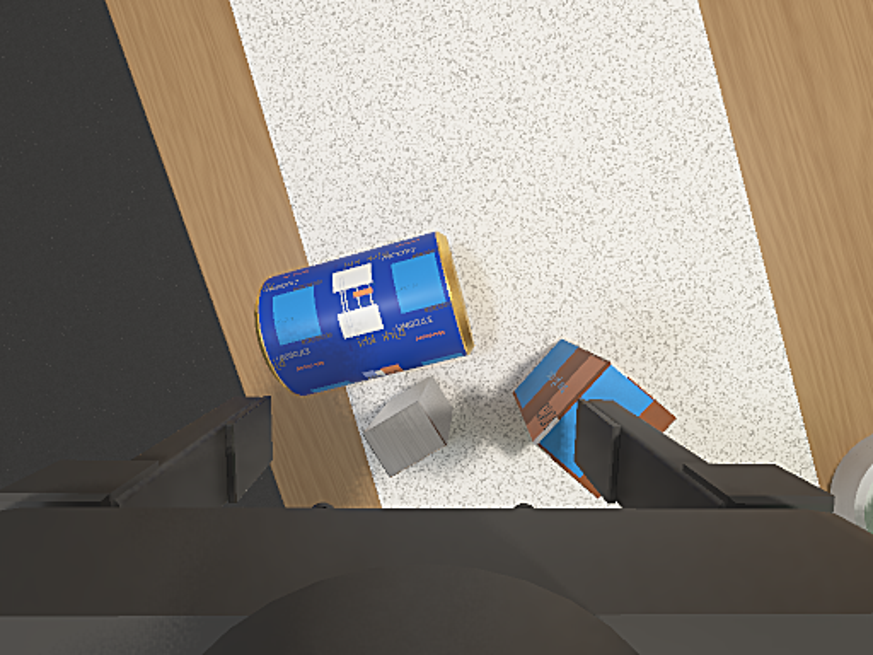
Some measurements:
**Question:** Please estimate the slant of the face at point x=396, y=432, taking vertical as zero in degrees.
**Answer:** 90 deg

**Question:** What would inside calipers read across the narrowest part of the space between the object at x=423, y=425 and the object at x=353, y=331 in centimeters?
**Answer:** 1.2 cm

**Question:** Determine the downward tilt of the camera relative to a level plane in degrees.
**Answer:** 84 deg

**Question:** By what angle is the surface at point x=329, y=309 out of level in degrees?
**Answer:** 12 deg

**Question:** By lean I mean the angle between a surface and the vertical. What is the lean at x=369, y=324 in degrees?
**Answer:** 82 deg

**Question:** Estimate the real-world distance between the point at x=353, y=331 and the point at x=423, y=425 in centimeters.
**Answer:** 6.0 cm

